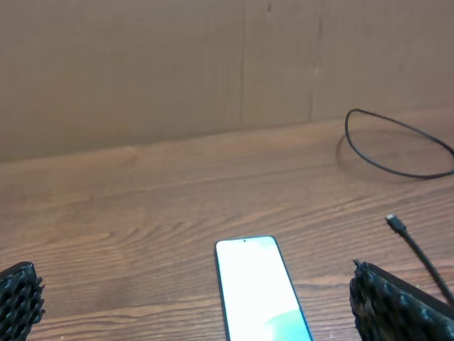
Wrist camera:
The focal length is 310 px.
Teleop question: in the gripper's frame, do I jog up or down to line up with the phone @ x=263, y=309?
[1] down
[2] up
1
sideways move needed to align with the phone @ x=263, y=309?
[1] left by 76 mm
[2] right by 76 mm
2
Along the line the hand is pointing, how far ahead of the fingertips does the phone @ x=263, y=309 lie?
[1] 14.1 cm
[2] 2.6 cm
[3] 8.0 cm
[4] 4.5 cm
1
